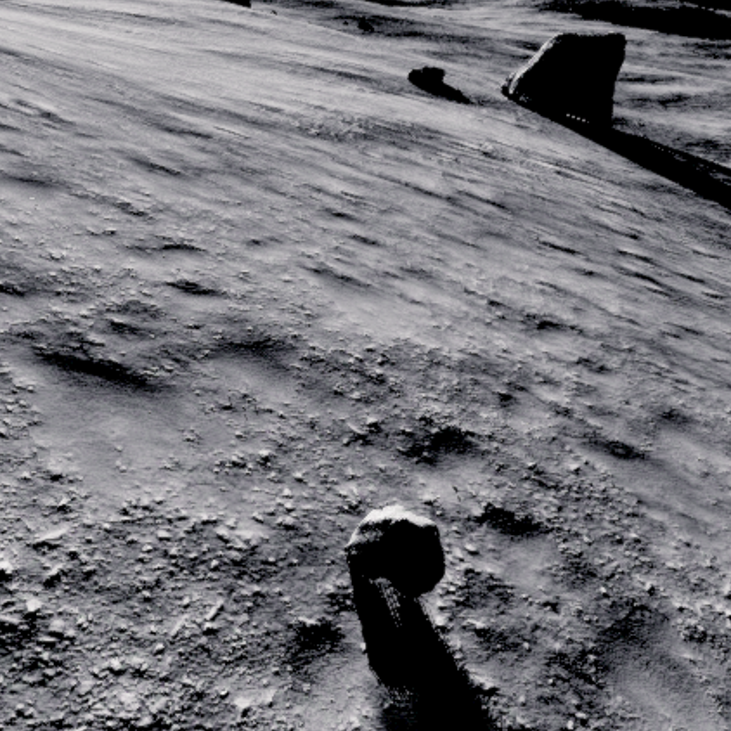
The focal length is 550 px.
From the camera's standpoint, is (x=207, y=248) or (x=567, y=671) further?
(x=207, y=248)

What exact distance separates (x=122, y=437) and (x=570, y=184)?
821 inches

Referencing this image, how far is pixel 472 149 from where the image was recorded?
851 inches

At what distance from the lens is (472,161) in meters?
19.3

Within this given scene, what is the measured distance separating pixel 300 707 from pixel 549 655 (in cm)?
205

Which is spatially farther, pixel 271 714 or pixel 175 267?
pixel 175 267

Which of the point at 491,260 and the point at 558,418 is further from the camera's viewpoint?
the point at 491,260

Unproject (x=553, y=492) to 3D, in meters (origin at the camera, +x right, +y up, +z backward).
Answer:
(1.86, -1.25, -5.98)

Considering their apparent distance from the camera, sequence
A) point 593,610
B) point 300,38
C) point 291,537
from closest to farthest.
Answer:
point 291,537
point 593,610
point 300,38

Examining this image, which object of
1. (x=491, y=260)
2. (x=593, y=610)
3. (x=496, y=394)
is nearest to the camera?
(x=593, y=610)

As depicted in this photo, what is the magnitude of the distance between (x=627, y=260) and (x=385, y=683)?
525 inches

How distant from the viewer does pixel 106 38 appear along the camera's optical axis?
25267mm

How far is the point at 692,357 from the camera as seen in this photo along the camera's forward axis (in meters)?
10.4

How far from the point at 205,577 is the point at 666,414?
693 cm

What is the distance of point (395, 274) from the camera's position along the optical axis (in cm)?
898

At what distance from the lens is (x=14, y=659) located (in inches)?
113

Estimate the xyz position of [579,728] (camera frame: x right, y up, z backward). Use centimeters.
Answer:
(139, -239, -411)

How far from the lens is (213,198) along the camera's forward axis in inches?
350

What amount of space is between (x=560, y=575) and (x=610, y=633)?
0.51m

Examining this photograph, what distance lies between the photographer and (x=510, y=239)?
12.7m

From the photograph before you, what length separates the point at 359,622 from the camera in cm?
398

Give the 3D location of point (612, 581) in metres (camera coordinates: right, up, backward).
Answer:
(2.12, -1.86, -5.33)

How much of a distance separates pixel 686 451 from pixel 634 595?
3.05 m
